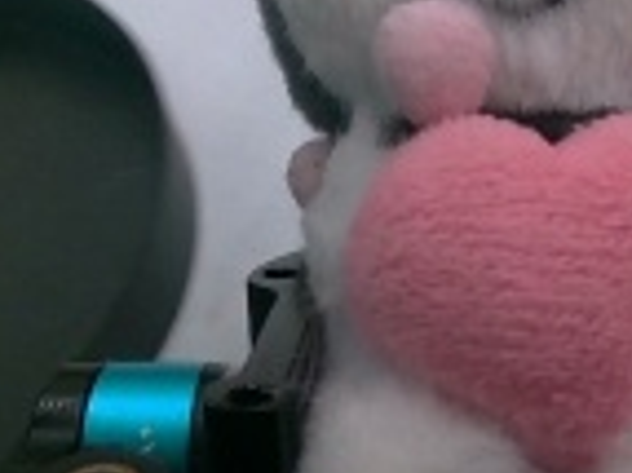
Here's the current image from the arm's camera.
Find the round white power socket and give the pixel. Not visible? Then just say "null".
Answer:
null
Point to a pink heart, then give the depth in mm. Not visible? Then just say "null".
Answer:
<554, 280>, 50 millimeters
